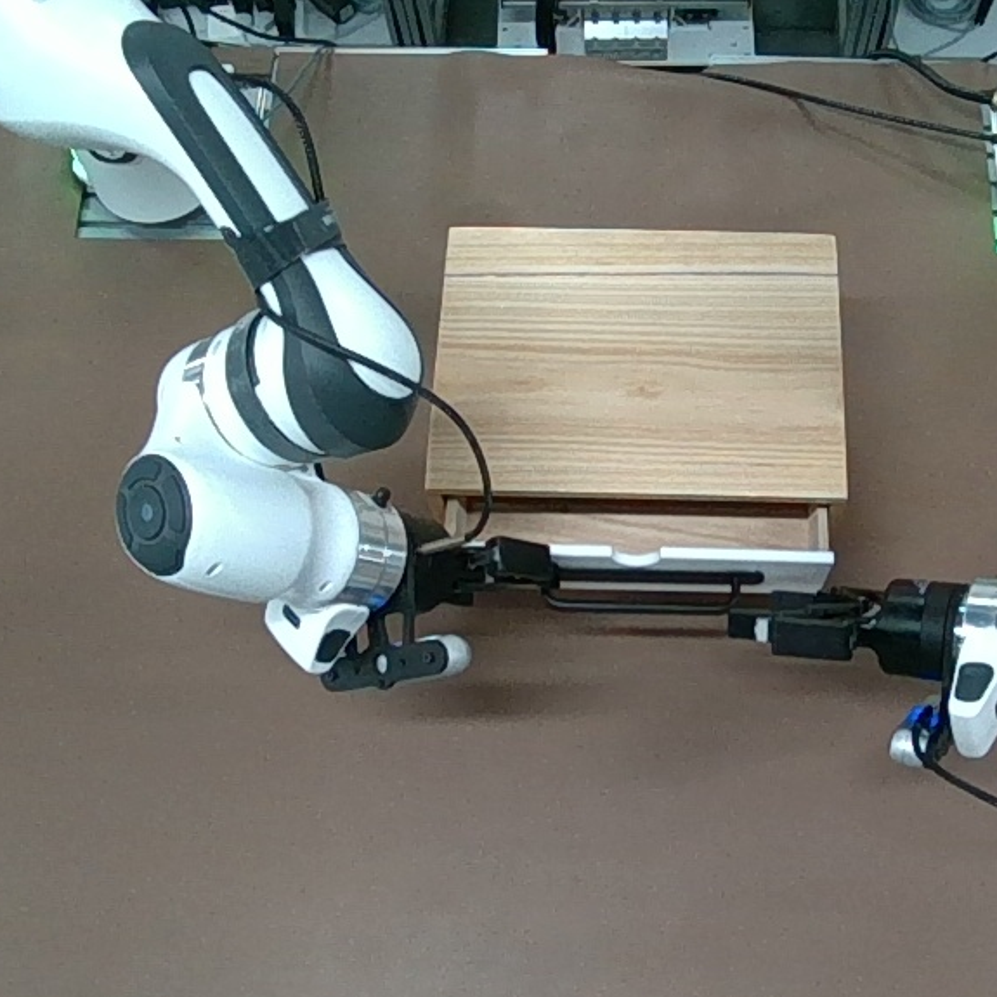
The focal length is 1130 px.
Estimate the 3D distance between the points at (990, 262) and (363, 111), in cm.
73.9
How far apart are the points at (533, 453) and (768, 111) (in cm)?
62.9
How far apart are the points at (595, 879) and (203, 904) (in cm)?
35.7
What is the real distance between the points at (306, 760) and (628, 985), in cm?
36.7
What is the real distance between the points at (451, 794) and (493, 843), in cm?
6.1
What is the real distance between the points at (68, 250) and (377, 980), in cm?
87.2
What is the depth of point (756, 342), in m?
0.97
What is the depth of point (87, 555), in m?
1.14
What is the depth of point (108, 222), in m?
1.27
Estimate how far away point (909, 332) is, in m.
1.23
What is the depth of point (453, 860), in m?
1.04
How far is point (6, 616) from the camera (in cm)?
111.8
